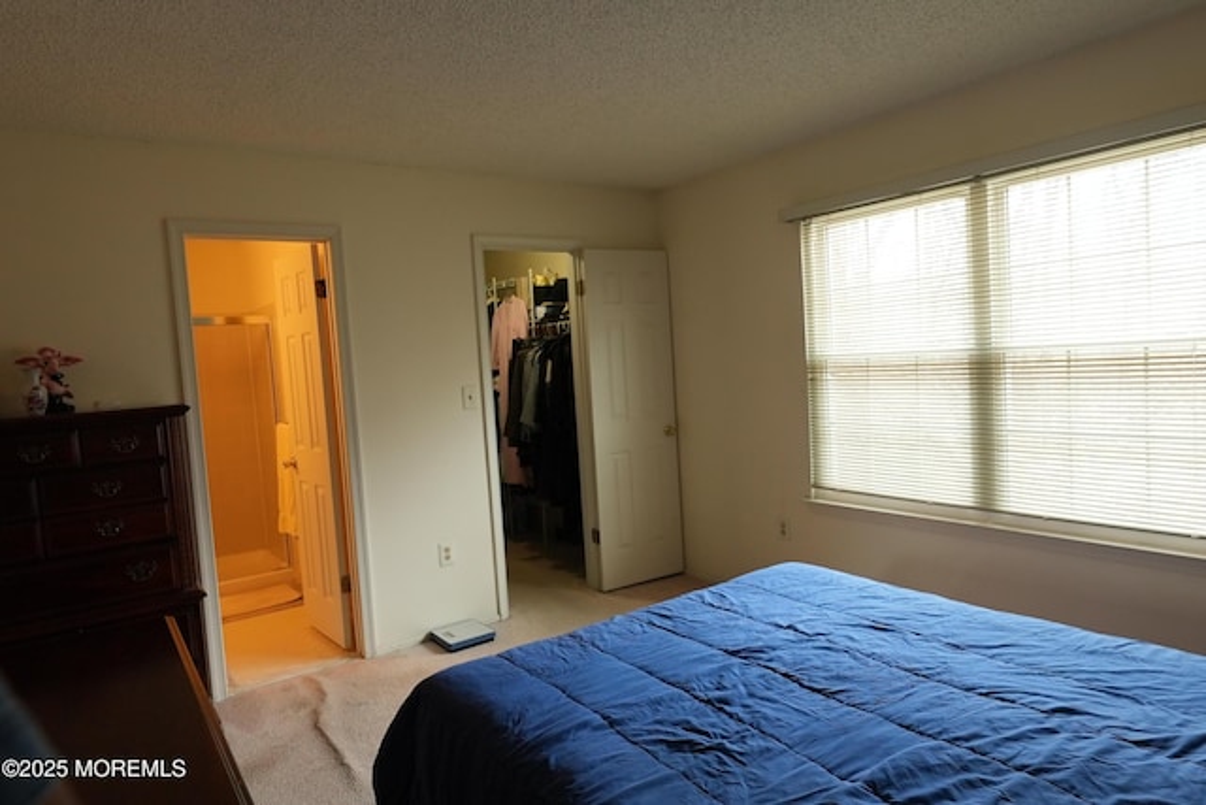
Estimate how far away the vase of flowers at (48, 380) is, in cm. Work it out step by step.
Endpoints: (48, 346), (48, 414)
Actual size: about 24.7 cm
Apparent size = 414 - 346 = 68 px
Focal length: about 740 px
Depth = focal length * actual size / apparent size = 740 * 24.7 / 68 = 268.8 cm
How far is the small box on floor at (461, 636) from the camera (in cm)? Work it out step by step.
Endpoints: (434, 644), (492, 626)
Actual size: about 29.4 cm
Apparent size = sqrt((492 - 434)^2 + (644 - 626)^2) = 61 px
Depth = focal length * actual size / apparent size = 740 * 29.4 / 61 = 356.7 cm
